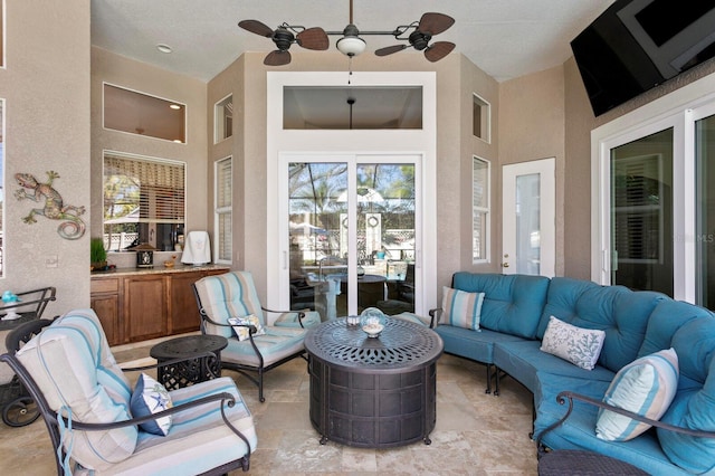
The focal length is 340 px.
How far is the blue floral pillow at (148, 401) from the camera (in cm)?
170.3
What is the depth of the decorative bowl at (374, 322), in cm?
262.5
